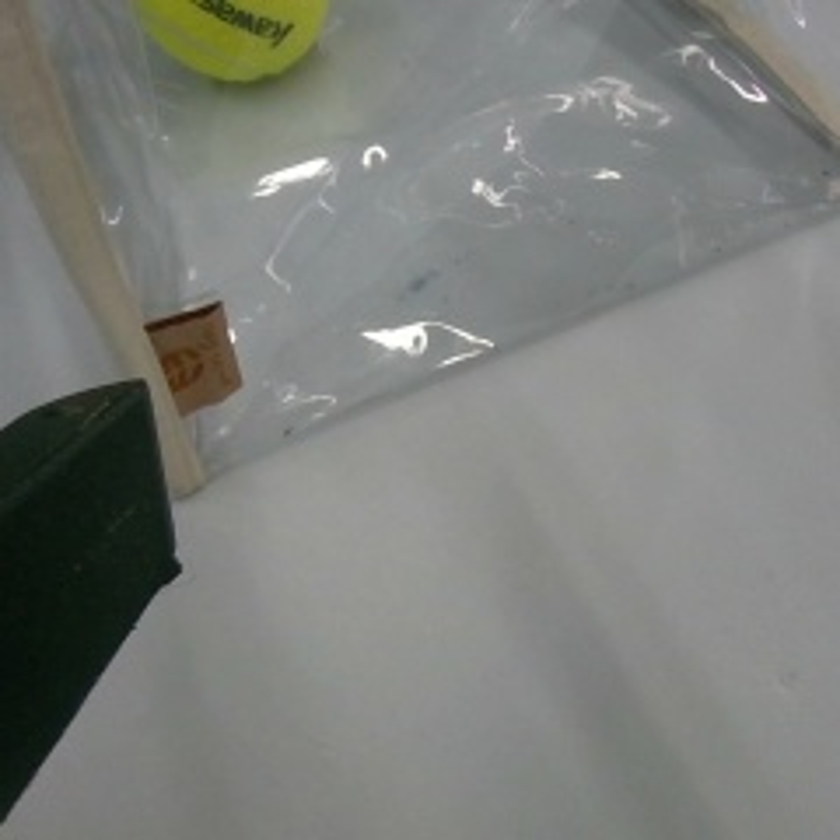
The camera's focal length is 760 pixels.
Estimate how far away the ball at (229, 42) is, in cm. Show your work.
True size ~ 5.3 cm
Endpoints: (159, 42), (316, 42)
Size in pixels = 316 - 159 = 157 px
Distance from the camera = focal length * true size / size in pixels = 760 * 5.3 / 157 = 25.7 cm
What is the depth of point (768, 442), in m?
0.211
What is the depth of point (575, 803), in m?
0.168
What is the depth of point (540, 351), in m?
0.228
